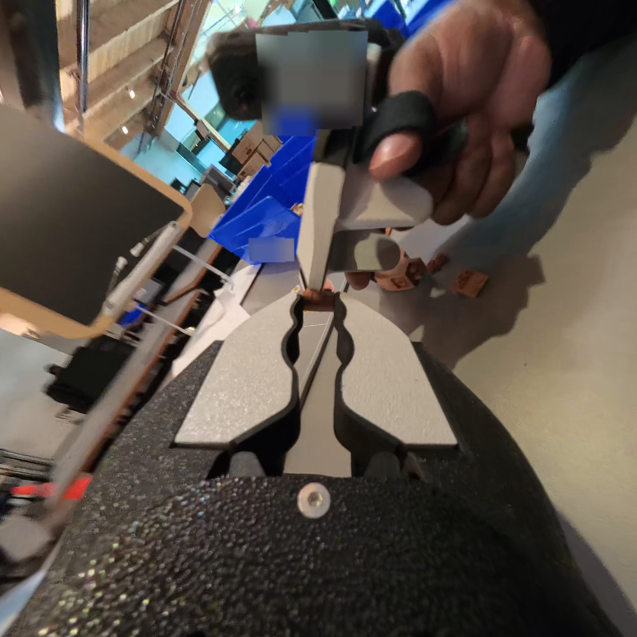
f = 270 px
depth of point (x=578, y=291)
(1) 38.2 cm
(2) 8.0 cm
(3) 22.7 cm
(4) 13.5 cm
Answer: 4
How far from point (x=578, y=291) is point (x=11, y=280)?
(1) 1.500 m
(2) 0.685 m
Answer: 2
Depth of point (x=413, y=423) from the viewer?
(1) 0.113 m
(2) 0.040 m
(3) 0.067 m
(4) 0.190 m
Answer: 3
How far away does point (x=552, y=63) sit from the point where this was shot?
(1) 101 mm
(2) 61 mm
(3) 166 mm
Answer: 3
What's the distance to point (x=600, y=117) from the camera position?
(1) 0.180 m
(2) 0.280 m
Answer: 1
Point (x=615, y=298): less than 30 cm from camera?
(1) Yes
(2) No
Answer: 1
